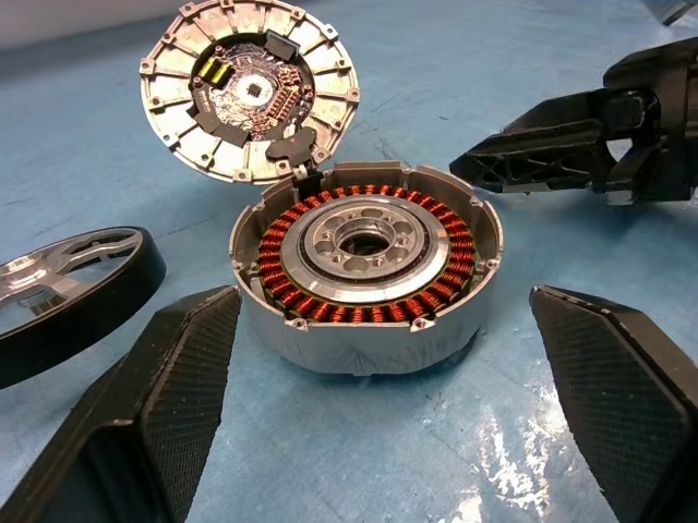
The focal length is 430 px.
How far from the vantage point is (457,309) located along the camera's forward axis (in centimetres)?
12.2

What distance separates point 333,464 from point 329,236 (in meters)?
0.075

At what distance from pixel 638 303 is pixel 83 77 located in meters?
0.450

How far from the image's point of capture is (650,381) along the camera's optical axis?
6.4 centimetres

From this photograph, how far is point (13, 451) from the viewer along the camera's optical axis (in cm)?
13.3

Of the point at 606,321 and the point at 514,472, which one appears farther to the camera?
the point at 514,472

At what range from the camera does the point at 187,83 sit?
0.182 m

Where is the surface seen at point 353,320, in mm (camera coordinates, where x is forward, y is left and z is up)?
(127, -1, -17)

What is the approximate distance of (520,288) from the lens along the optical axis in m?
0.169

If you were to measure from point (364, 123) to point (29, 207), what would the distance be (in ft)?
0.667

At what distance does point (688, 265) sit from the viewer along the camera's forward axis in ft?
0.565

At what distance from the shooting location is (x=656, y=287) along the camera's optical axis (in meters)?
0.165

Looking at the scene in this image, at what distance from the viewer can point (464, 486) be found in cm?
11.6

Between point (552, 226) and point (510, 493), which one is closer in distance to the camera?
point (510, 493)

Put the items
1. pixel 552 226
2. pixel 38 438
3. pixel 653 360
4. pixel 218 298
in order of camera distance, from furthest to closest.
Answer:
pixel 552 226, pixel 38 438, pixel 218 298, pixel 653 360

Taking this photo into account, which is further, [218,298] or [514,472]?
[514,472]

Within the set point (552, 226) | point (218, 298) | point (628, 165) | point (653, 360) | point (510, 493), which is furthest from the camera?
point (552, 226)

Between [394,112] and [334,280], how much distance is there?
0.189 meters

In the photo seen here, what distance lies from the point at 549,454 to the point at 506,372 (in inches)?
1.10

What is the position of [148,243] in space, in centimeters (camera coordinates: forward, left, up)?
(16.0, 7.6, 0.8)

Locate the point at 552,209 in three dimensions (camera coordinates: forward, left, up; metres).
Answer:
(0.203, -0.096, 0.026)

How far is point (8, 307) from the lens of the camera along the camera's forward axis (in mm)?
153

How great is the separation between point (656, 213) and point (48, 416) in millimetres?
261
